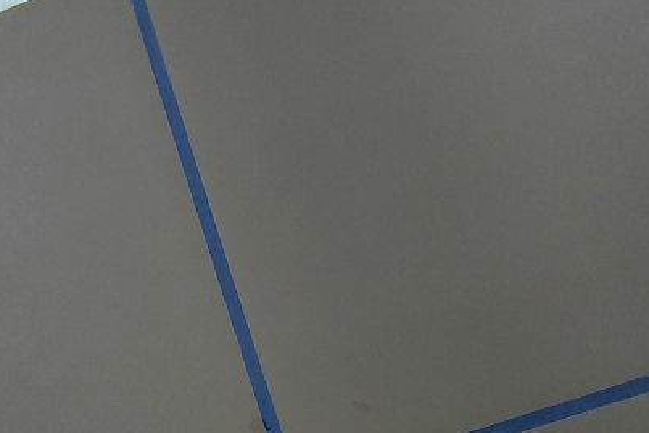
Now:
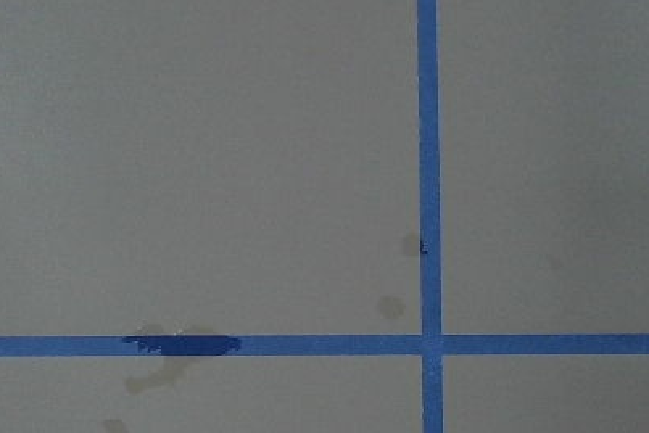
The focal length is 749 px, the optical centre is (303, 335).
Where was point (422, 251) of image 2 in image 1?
[267, 428]
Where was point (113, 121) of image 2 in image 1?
[25, 402]
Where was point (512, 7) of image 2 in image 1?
[277, 230]
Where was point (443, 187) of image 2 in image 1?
[267, 376]
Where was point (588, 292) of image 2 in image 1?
[394, 421]
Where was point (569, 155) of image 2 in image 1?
[349, 324]
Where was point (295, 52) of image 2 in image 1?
[135, 312]
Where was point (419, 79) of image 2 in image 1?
[227, 304]
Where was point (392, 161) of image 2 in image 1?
[225, 369]
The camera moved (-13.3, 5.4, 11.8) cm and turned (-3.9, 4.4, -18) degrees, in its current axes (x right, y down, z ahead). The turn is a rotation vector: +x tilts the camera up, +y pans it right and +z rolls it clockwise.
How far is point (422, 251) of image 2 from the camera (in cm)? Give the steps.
Same point in image 1: (267, 428)
Lens distortion: small
Corrected for the turn = (267, 428) rotated by (3.9, -4.4, 18) degrees = (191, 353)
Shift in x = 191 - 422 = -231 px
Pixels from centre = 191 - 303 = -112 px
Depth = (focal length * move right - pixels from centre * move ahead) / shift = (749 * (-13.3) - (-112) * 11.8) / (-231) = (-9961.7 - (-1321.6)) / (-231) = -8640.1 / (-231) = 37.4 cm
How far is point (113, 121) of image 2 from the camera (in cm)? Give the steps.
Same point in image 1: (25, 402)
Lens distortion: small
Corrected for the turn = (25, 402) rotated by (3.9, -4.4, 18) degrees = (-41, 252)
Shift in x = -41 - 113 = -154 px
Pixels from centre = -41 - 303 = -344 px
Depth = (focal length * move right - pixels from centre * move ahead) / shift = (749 * (-13.3) - (-344) * 11.8) / (-154) = (-9961.7 - (-4059.2)) / (-154) = -5902.5 / (-154) = 38.3 cm
